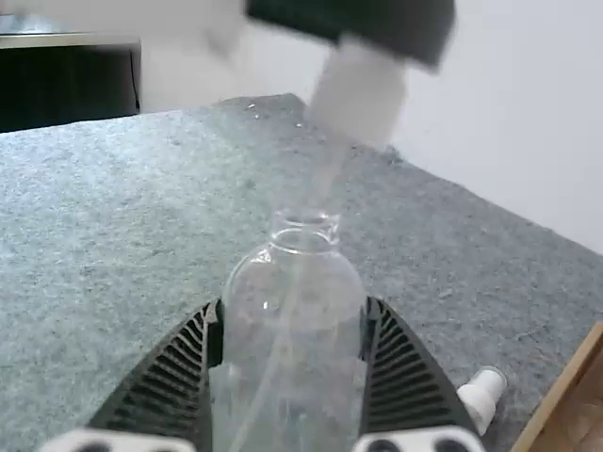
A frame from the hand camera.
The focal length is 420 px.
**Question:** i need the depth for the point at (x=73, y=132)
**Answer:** 45 cm

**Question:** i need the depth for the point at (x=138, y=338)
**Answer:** 25 cm

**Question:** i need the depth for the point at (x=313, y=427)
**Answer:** 12 cm

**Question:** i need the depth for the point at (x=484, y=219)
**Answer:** 41 cm

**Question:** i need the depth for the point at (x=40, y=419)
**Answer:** 21 cm

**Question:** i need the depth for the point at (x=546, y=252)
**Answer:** 38 cm

